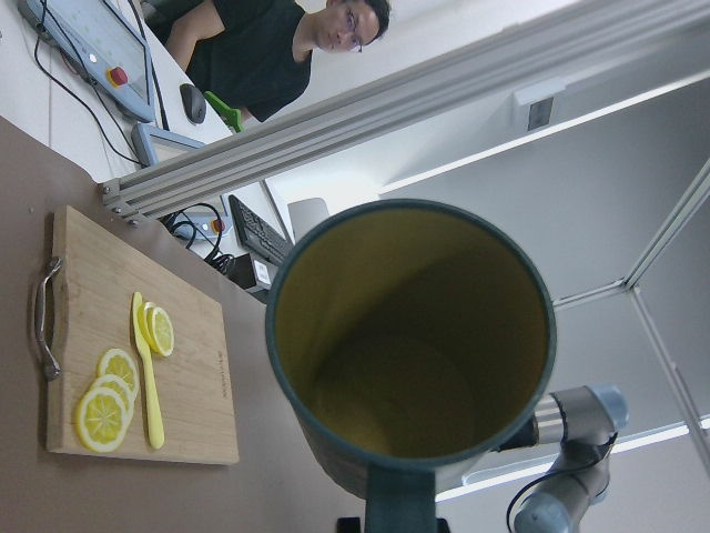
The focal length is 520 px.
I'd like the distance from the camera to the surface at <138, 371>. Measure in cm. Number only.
54
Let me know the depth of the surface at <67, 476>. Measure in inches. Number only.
17
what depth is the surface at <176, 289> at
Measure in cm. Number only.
68
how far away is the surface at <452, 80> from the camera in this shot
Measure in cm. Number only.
55
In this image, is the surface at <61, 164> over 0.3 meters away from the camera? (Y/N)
Y
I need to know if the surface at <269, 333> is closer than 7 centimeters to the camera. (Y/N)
N
